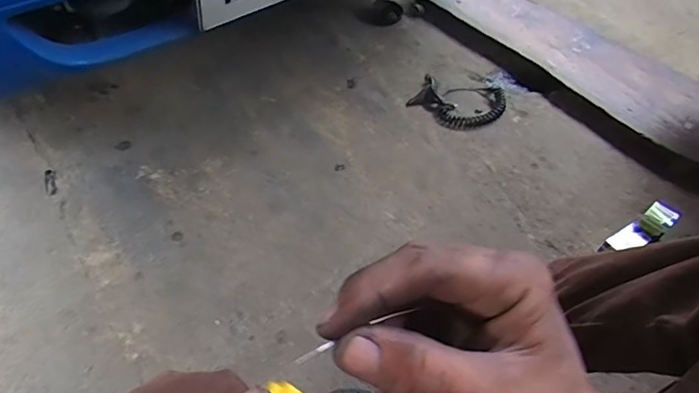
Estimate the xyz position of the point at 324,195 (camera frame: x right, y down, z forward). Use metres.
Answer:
(-0.053, -0.002, 1.046)

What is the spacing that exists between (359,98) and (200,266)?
56.2 centimetres

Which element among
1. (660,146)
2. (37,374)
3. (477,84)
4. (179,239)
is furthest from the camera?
(477,84)

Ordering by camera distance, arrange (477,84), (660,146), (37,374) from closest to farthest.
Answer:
(37,374) < (660,146) < (477,84)

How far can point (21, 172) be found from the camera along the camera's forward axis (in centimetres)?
106.5

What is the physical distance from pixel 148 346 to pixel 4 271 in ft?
1.09

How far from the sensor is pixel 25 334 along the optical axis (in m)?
0.84

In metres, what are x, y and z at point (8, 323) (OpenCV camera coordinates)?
(-0.596, 0.221, 0.850)

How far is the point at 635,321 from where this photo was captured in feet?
1.79

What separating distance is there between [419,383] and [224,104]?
3.770ft

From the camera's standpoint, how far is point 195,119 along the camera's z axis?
117.4 centimetres

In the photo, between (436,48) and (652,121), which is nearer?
(652,121)

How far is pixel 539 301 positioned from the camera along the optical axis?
18.9 centimetres

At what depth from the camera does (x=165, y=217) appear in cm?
99.4

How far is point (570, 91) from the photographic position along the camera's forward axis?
1235mm

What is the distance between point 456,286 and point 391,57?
1273 millimetres

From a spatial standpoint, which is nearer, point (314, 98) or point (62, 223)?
point (62, 223)

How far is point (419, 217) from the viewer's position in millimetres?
1021

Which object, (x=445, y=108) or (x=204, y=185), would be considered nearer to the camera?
(x=204, y=185)

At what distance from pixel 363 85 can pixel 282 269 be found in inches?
21.56

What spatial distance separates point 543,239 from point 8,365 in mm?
1008

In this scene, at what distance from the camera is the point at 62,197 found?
1025mm

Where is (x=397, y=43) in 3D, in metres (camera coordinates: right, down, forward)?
(0.137, -0.437, 1.396)
